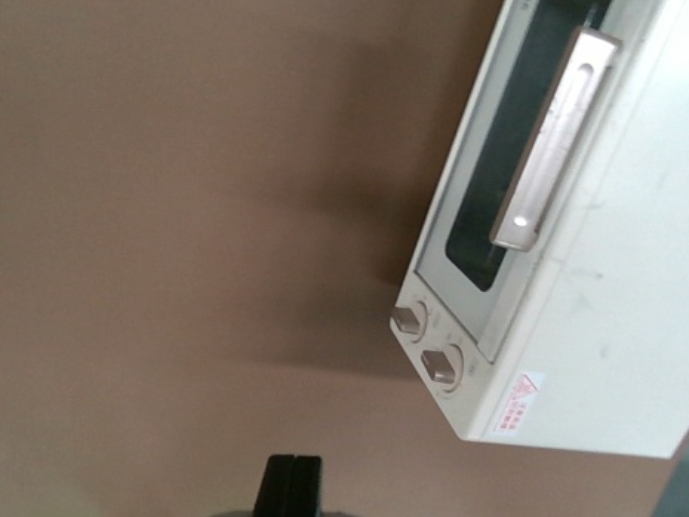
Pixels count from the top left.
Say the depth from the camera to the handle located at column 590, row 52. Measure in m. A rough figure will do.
0.32 m
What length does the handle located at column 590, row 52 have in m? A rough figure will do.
0.13 m
